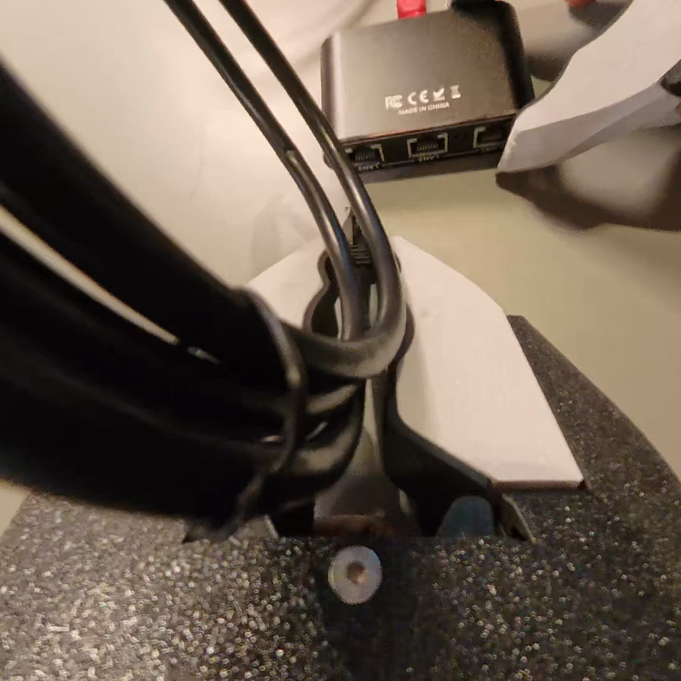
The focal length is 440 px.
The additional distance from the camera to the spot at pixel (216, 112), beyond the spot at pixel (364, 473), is 3.5 cm.
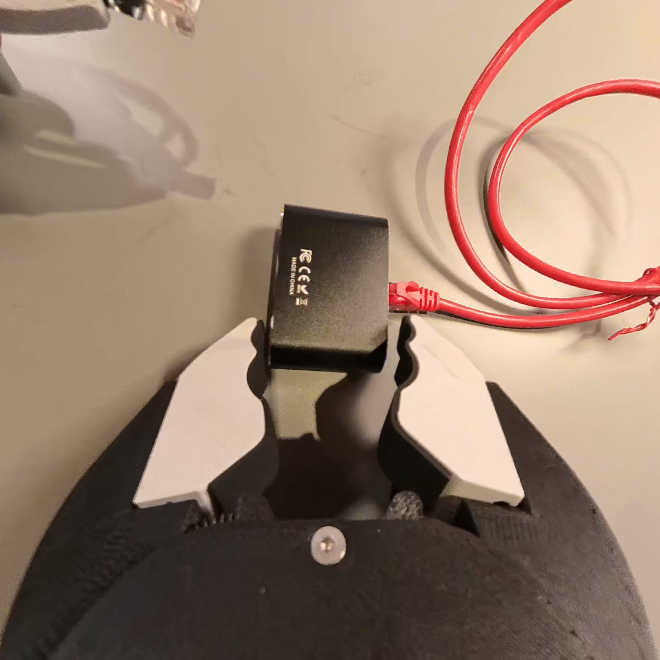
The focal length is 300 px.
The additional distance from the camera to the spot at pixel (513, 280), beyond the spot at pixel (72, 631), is 12.6 cm.
